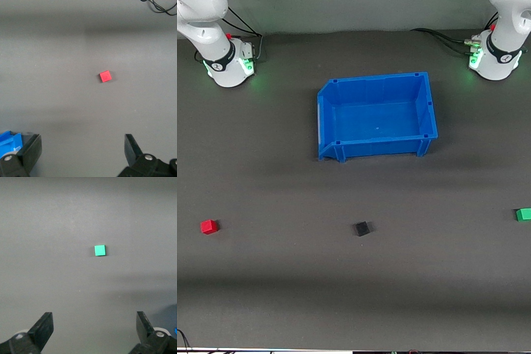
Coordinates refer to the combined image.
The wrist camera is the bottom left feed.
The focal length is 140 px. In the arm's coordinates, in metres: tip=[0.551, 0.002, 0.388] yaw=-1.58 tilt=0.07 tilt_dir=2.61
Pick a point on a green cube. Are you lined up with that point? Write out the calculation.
Green cube: pixel (99, 250)
Where the gripper would land: (104, 267)
Gap right in the image ≈ -0.017 m
Gap up in the image ≈ 0.068 m
Image right, in the arm's axes = (cos(yaw), sin(yaw)) = (cos(-1.58), sin(-1.58)) = (-0.009, -1.000)
Image up, in the arm's axes = (-sin(yaw), cos(yaw)) = (1.000, -0.009)
Move = gap right × image right + gap up × image up = -0.017 × (-0.009, -1.000) + 0.068 × (1.000, -0.009) = (0.068, 0.016) m
Goal = tip + move = (0.551, 0.002) + (0.068, 0.016) = (0.619, 0.018) m
Distance to move = √(0.068² + 0.016²) = 0.070 m
Lined up (within 0.02 m)? 0.070 ≥ 0.02, so no
